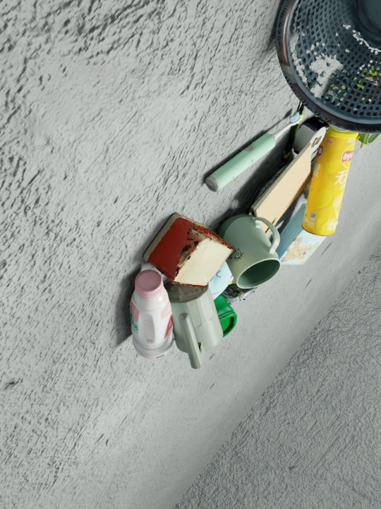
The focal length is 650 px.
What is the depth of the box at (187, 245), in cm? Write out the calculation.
Edge pixels: (159, 230), (215, 274)
True size across the line of sight ≈ 10.8 cm
Size in the image = sqrt((215 - 159)^2 + (274 - 230)^2) = 71 px
Depth = focal length * true size / size in the image = 650 * 10.8 / 71 = 98.9 cm
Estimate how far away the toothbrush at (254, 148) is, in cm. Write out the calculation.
Edge pixels: (207, 187), (302, 116)
True size across the line of sight ≈ 18.2 cm
Size in the image = sqrt((302 - 207)^2 + (187 - 116)^2) = 119 px
Depth = focal length * true size / size in the image = 650 * 18.2 / 119 = 99.4 cm
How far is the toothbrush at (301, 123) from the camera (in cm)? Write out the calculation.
Edge pixels: (284, 69), (283, 160)
True size across the line of sight ≈ 15.3 cm
Size in the image = sqrt((284 - 283)^2 + (160 - 69)^2) = 91 px
Depth = focal length * true size / size in the image = 650 * 15.3 / 91 = 109.3 cm
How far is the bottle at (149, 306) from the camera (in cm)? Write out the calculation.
Edge pixels: (147, 265), (154, 358)
True size across the line of sight ≈ 14.5 cm
Size in the image = sqrt((154 - 147)^2 + (358 - 265)^2) = 93 px
Depth = focal length * true size / size in the image = 650 * 14.5 / 93 = 101.3 cm
